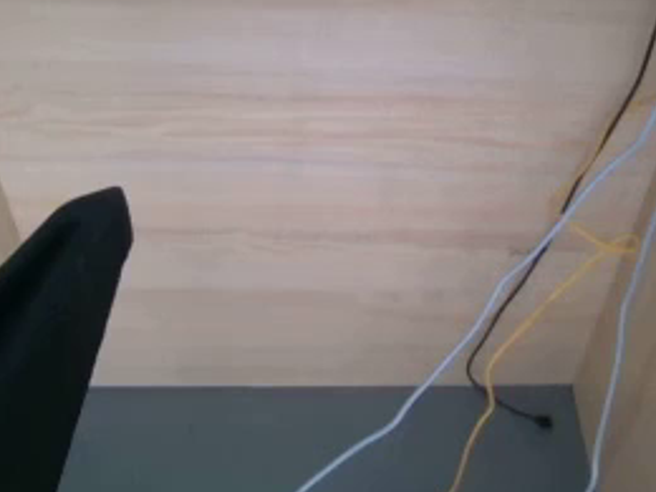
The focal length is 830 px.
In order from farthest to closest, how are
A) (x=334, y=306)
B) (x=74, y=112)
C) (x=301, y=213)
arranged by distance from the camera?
(x=334, y=306) > (x=301, y=213) > (x=74, y=112)

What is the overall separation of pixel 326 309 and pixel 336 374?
0.145m

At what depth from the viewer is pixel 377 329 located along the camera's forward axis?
1.143 m

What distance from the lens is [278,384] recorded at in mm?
1237

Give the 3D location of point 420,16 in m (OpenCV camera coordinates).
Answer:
(0.088, -0.220, 0.806)

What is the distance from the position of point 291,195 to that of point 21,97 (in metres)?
0.301

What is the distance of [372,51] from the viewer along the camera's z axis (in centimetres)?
83.5

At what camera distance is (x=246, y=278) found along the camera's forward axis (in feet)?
3.536

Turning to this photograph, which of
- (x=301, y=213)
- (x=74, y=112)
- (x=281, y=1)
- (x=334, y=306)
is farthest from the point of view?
(x=334, y=306)

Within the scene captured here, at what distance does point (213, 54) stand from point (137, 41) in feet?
0.238

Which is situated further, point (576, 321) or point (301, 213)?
point (576, 321)

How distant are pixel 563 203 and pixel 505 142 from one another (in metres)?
0.118

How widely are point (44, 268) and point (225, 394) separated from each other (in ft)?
3.690

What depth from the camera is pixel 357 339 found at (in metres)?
1.158

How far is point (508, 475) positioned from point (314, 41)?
655 millimetres

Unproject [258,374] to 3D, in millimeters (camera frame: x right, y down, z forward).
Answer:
(-100, 189, 1221)

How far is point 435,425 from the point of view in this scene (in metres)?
1.178

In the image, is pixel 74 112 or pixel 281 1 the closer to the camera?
pixel 281 1

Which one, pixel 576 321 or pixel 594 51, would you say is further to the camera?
pixel 576 321

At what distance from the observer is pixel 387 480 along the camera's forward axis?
1132mm

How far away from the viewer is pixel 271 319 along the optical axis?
3.711ft

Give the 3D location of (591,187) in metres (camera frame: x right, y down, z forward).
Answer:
(0.298, -0.064, 0.935)

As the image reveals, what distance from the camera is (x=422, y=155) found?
0.925 m
